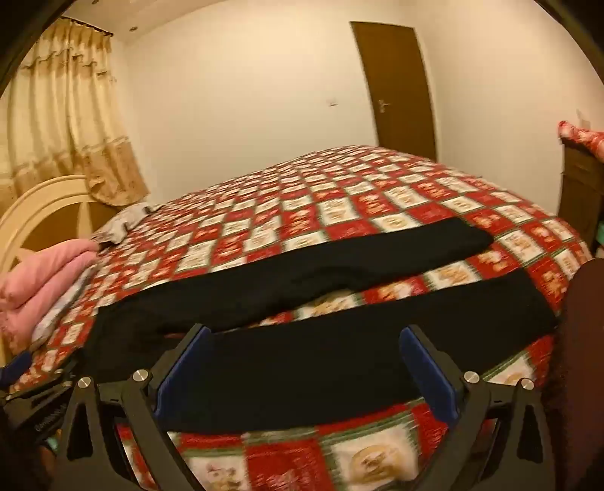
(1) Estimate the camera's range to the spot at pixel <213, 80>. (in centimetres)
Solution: 172.8
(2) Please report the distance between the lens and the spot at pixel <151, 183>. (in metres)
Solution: 1.867
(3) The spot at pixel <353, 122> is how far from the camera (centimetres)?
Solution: 220.7
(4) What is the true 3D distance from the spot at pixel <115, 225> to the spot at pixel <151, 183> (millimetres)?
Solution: 1177
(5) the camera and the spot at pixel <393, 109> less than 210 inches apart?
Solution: yes
